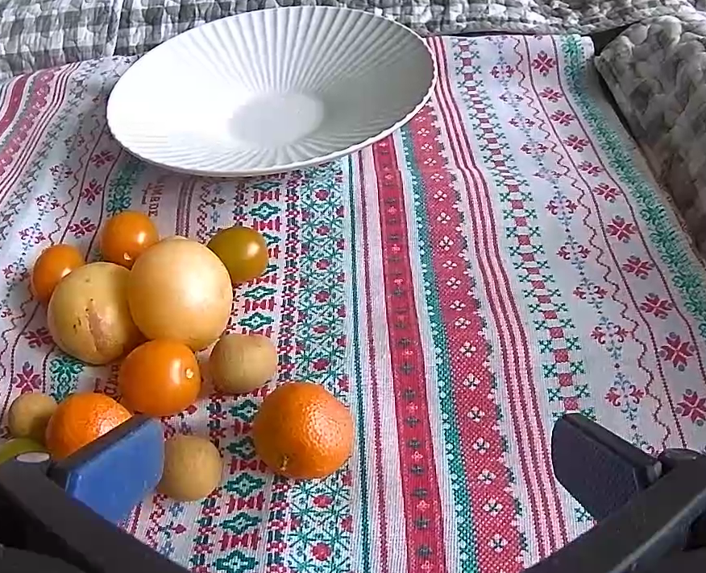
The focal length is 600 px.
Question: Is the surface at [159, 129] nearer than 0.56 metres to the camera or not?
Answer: Yes

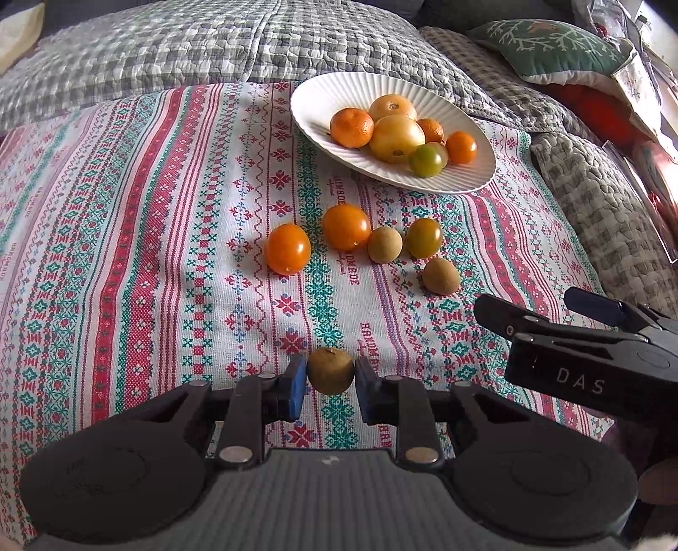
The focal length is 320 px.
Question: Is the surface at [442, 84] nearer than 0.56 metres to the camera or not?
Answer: Yes

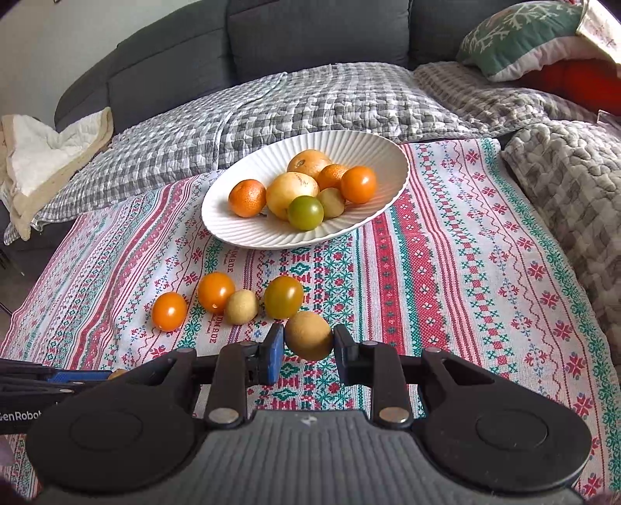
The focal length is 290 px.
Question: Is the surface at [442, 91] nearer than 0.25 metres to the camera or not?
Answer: No

